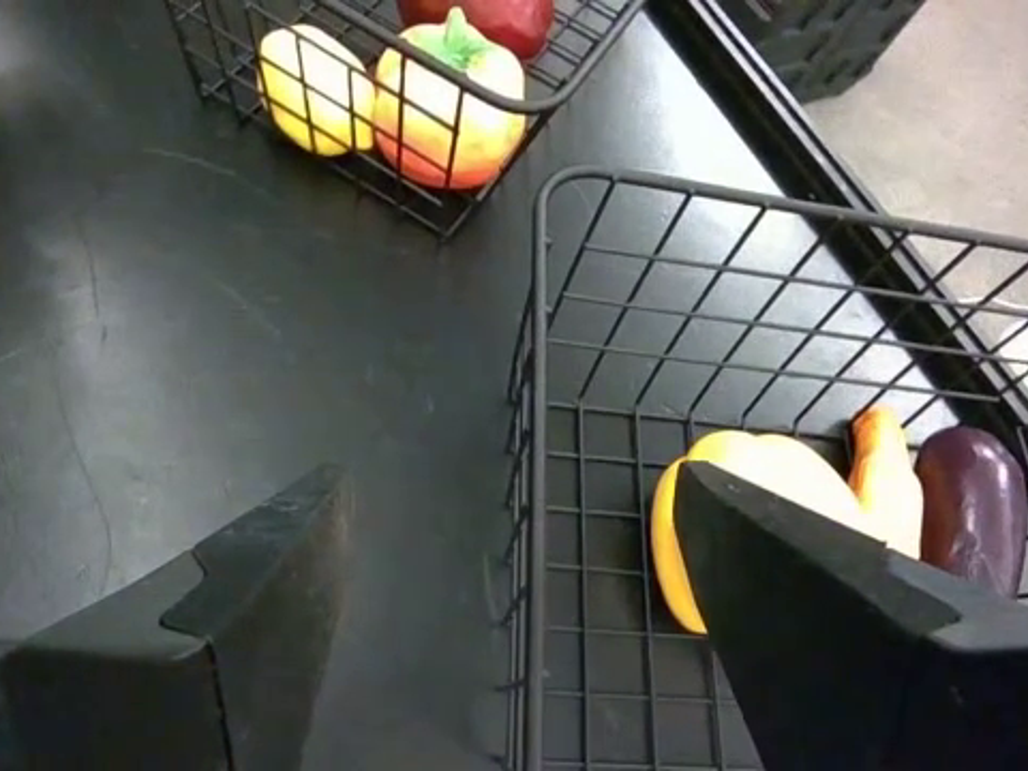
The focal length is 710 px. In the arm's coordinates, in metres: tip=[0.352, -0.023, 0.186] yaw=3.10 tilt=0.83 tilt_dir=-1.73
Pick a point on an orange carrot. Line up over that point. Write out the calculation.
Orange carrot: at (883, 476)
Where the gripper would land: (426, 643)
Offset right in the image ≈ 0.198 m
Offset up in the image ≈ 0.070 m
Image right, in the arm's axes = (cos(yaw), sin(yaw)) = (cos(3.10), sin(3.10)) = (-0.999, 0.042)
Image up, in the arm's axes = (-sin(yaw), cos(yaw)) = (-0.042, -0.999)
Move = offset right × image right + offset up × image up = 0.198 × (-0.999, 0.042) + 0.070 × (-0.042, -0.999) = (-0.201, -0.062) m
New position = tip + move = (0.352, -0.023) + (-0.201, -0.062) = (0.151, -0.085) m
Distance to move = √((-0.201)² + (-0.062)²) = 0.210 m
Lined up already (within 0.02 m)? 0.210 ≥ 0.02, so no
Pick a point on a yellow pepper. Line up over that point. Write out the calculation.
Yellow pepper: at (769, 465)
Where the gripper would land: (426, 643)
Offset right in the image ≈ 0.127 m
Offset up in the image ≈ 0.060 m
Image right, in the arm's axes = (cos(yaw), sin(yaw)) = (cos(3.10), sin(3.10)) = (-0.999, 0.042)
Image up, in the arm's axes = (-sin(yaw), cos(yaw)) = (-0.042, -0.999)
Move = offset right × image right + offset up × image up = 0.127 × (-0.999, 0.042) + 0.060 × (-0.042, -0.999) = (-0.129, -0.055) m
New position = tip + move = (0.352, -0.023) + (-0.129, -0.055) = (0.223, -0.078) m
Distance to move = √((-0.129)² + (-0.055)²) = 0.140 m
Lined up already (within 0.02 m)? 0.140 ≥ 0.02, so no
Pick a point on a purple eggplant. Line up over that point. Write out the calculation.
Purple eggplant: at (975, 500)
Where the gripper would land: (426, 643)
Offset right in the image ≈ 0.238 m
Offset up in the image ≈ 0.060 m
Image right, in the arm's axes = (cos(yaw), sin(yaw)) = (cos(3.10), sin(3.10)) = (-0.999, 0.042)
Image up, in the arm's axes = (-sin(yaw), cos(yaw)) = (-0.042, -0.999)
Move = offset right × image right + offset up × image up = 0.238 × (-0.999, 0.042) + 0.060 × (-0.042, -0.999) = (-0.240, -0.050) m
New position = tip + move = (0.352, -0.023) + (-0.240, -0.050) = (0.112, -0.073) m
Distance to move = √((-0.240)² + (-0.050)²) = 0.245 m
Lined up already (within 0.02 m)? 0.245 ≥ 0.02, so no
